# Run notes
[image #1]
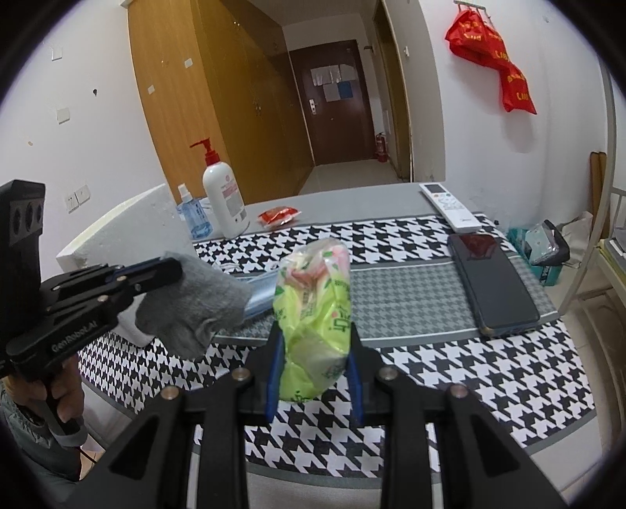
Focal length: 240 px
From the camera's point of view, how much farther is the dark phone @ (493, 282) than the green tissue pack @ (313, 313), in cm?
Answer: Approximately 10.1 centimeters
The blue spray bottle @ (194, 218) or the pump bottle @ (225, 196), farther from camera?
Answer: The blue spray bottle
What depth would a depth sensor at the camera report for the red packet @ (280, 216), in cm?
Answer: Approximately 42.4 centimeters
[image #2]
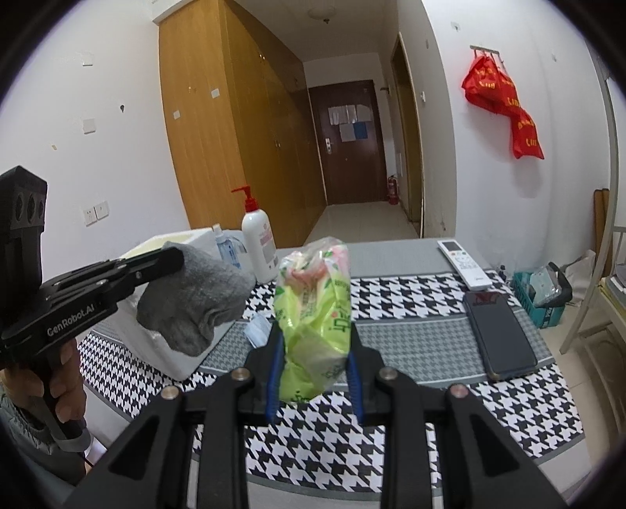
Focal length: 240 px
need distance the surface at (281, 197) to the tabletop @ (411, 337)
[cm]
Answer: Approximately 196.1 centimeters
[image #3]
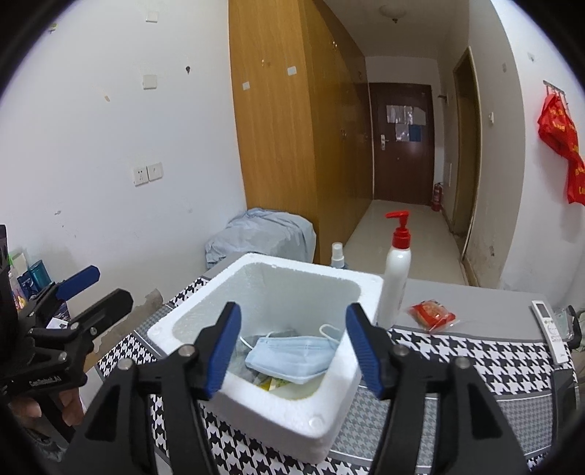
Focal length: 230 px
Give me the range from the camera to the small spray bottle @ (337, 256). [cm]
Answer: Approximately 37.4 centimeters
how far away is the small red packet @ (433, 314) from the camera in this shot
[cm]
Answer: Approximately 32.7 centimeters
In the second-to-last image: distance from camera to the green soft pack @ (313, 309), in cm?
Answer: Approximately 11.1 centimeters
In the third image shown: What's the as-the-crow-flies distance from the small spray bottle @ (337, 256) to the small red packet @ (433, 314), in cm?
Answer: Approximately 20.7 centimeters
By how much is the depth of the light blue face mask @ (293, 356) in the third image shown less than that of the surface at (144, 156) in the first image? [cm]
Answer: 102.2 centimeters
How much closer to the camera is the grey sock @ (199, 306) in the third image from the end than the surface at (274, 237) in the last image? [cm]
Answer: 113.3 centimeters
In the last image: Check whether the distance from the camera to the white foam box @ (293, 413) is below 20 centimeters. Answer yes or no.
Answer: Yes
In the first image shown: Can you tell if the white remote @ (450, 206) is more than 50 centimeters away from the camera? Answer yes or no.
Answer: No
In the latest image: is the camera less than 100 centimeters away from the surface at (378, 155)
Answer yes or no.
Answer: No
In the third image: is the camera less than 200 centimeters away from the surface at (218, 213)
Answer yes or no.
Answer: Yes
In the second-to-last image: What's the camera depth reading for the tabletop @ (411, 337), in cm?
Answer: Approximately 29.5 centimeters
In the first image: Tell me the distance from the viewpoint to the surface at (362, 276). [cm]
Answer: Approximately 28.5 centimeters
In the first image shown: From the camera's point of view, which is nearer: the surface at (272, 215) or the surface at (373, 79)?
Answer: The surface at (272, 215)
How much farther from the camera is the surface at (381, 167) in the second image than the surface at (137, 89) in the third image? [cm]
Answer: 277.5 centimeters
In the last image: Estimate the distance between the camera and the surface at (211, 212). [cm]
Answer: Approximately 139.8 centimeters
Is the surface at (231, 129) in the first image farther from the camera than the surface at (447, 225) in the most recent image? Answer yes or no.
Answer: No
